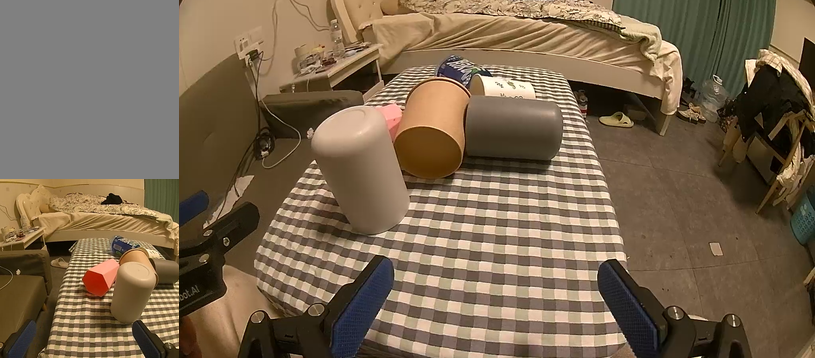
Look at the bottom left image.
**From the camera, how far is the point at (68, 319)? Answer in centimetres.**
~21.0cm

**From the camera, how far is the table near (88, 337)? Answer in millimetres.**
~178mm

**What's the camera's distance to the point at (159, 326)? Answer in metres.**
~0.188m

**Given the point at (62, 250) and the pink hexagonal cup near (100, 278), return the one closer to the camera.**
the pink hexagonal cup near (100, 278)

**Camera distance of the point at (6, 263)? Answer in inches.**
~27.0in

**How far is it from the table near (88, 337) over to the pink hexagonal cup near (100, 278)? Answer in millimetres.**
~119mm

